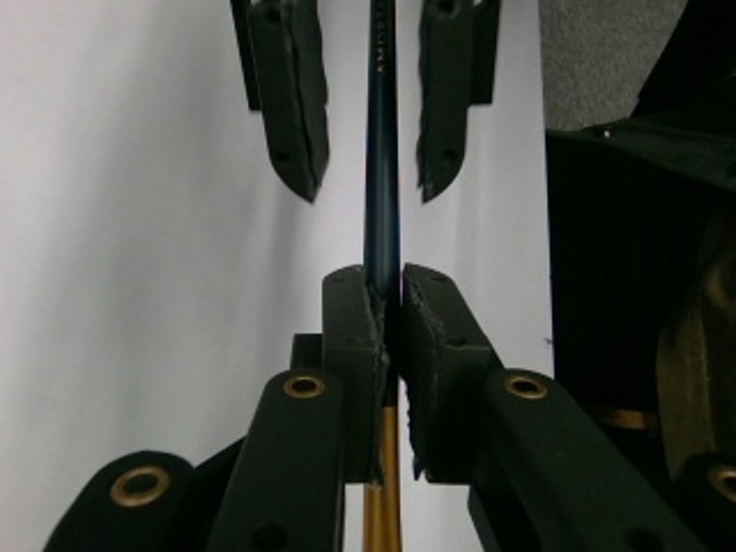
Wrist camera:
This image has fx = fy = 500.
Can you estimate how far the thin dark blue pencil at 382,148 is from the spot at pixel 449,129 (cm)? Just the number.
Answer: 4.0
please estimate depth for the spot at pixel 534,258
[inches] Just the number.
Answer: 7.9
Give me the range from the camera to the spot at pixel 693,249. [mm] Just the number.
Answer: 299
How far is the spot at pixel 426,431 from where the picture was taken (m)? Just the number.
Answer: 0.078
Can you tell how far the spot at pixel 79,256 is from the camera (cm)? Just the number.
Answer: 18.9
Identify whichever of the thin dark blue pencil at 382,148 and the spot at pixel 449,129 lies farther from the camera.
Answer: spot at pixel 449,129
